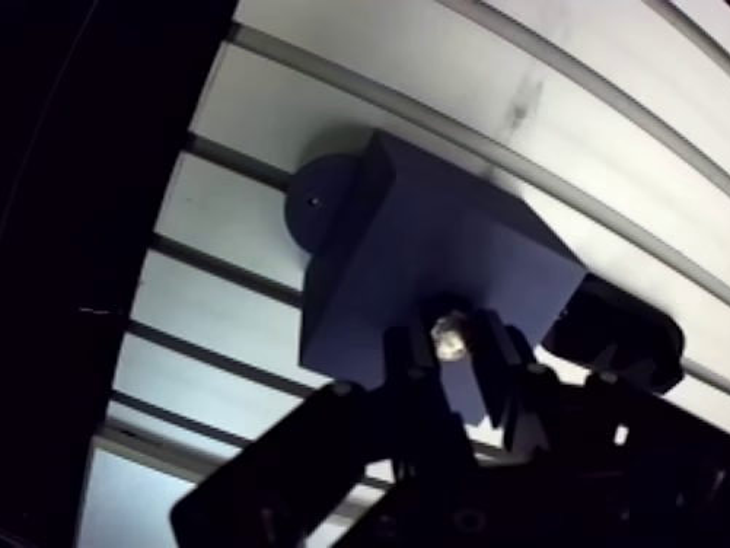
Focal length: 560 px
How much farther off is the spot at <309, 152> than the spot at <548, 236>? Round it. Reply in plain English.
Relative to the camera, the spot at <309, 152> is deeper than the spot at <548, 236> by 4 centimeters.

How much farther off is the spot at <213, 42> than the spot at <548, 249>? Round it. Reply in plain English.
Relative to the camera, the spot at <213, 42> is deeper than the spot at <548, 249> by 3 centimeters.

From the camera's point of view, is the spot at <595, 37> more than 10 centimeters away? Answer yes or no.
Yes.

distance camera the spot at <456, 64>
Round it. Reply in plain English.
Measured from the camera, the spot at <456, 64> is 21 centimeters away.

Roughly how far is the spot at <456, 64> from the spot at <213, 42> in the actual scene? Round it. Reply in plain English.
The distance of the spot at <456, 64> from the spot at <213, 42> is about 10 centimeters.

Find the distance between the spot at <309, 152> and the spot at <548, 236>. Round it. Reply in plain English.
The Euclidean distance from the spot at <309, 152> to the spot at <548, 236> measures 10 centimeters.

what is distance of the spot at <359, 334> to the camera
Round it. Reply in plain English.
In camera coordinates, the spot at <359, 334> has a depth of 18 centimeters.

